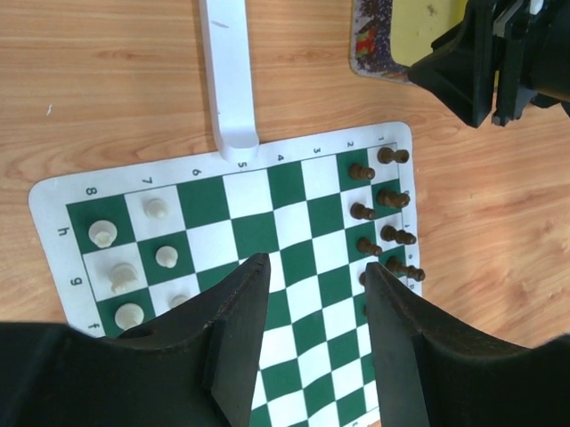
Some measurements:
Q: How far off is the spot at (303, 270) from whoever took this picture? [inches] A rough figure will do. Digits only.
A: 14
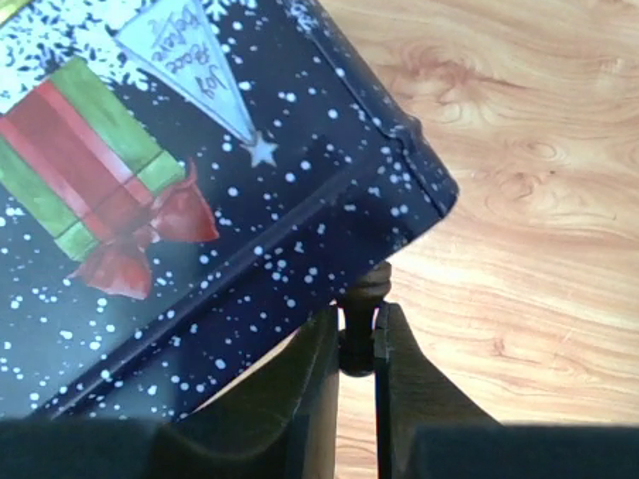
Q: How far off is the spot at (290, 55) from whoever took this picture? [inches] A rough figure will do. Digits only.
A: 4
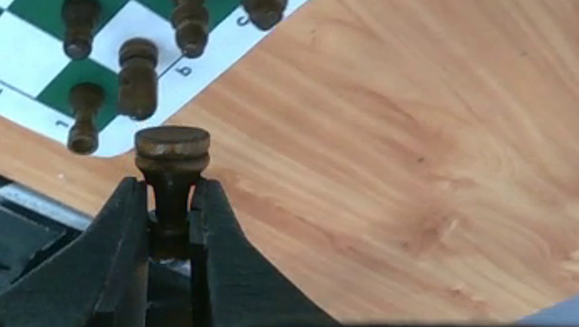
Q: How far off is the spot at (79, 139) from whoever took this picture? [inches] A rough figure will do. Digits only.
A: 12
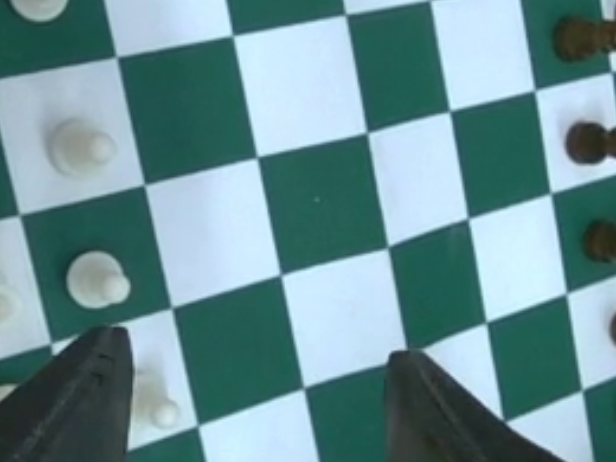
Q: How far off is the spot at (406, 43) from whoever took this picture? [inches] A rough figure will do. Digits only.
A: 13
